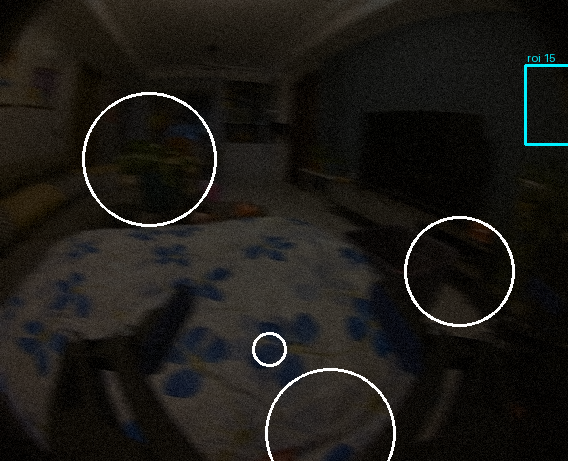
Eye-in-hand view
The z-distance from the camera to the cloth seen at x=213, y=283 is 33.0 cm.
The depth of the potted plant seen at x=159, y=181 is 62.4 cm.
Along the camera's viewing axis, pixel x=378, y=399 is 17.0 cm out.
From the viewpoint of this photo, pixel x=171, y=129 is 423.8 cm away.
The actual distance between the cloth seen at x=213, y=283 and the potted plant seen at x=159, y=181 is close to 48.1 cm.
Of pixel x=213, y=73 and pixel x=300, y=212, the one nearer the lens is pixel x=300, y=212.
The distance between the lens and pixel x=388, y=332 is 8.4 cm.
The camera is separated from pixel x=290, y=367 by 20.3 cm.
